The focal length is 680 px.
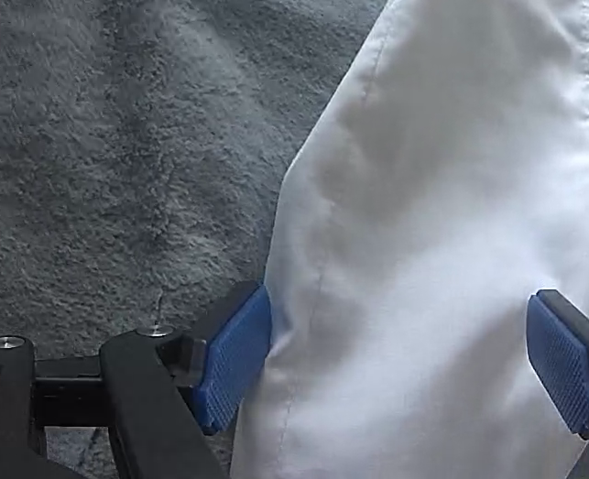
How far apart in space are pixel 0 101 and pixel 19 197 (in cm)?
2.7

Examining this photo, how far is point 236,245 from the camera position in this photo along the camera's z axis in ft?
0.555

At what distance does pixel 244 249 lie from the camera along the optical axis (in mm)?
169

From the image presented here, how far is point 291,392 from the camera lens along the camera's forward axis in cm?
15.9

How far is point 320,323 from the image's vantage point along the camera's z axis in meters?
0.164

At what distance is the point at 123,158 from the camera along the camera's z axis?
170 mm

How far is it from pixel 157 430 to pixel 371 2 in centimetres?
16.0

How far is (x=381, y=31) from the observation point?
0.600 ft

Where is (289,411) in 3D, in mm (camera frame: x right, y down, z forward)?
(-2, 40, 158)

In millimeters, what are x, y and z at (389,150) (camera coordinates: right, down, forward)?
(25, -23, 178)

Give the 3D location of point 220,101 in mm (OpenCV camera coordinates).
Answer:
(-20, -36, 178)

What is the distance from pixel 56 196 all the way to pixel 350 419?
0.089m

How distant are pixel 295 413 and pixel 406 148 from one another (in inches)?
2.97

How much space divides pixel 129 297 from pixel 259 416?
41 millimetres

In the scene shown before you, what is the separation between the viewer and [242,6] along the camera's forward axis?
189mm

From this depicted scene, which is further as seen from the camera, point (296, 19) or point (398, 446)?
point (296, 19)

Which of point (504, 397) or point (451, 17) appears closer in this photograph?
point (504, 397)

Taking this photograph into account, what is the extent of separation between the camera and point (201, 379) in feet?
0.345

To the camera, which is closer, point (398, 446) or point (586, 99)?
point (398, 446)

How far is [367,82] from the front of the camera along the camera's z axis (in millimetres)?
177

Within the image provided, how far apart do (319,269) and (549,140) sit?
86 millimetres
